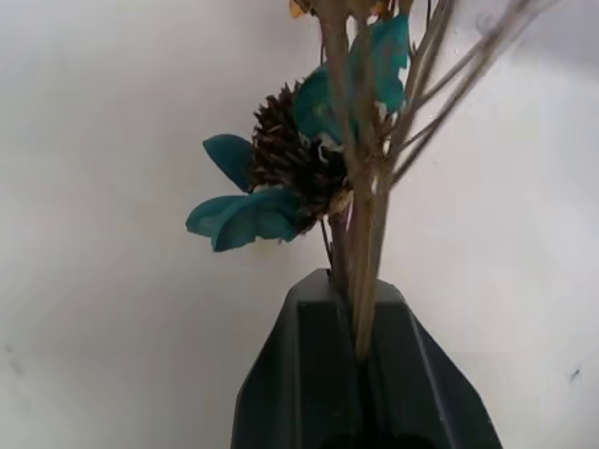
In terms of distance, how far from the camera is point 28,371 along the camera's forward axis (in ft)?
0.403

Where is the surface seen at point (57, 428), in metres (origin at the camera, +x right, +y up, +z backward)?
(-0.058, -0.049, -0.120)

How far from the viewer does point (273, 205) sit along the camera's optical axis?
0.097 metres

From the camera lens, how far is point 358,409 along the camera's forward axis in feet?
0.206

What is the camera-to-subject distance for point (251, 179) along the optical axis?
10.4cm

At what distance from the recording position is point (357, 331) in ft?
0.240

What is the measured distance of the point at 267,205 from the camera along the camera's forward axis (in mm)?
97

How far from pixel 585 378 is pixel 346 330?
16.0 centimetres

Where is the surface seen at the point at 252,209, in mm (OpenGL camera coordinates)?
(-9, 3, -97)

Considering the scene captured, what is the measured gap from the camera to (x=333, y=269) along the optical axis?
3.45 inches

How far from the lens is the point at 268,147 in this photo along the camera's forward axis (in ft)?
0.322

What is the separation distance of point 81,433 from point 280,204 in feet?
0.253

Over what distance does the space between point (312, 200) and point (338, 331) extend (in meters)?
0.030

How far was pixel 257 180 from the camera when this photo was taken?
0.101 meters

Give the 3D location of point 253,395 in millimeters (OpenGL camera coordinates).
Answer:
(-6, -22, -66)
